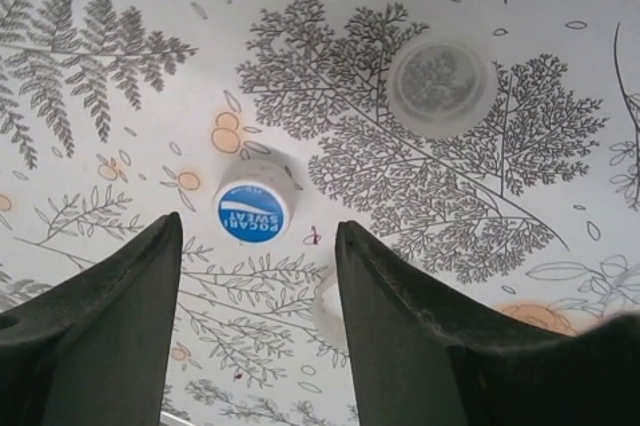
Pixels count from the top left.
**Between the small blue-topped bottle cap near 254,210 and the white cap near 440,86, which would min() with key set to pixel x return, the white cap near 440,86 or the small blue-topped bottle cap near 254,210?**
the small blue-topped bottle cap

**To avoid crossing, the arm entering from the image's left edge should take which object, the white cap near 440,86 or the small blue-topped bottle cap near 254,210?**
the small blue-topped bottle cap

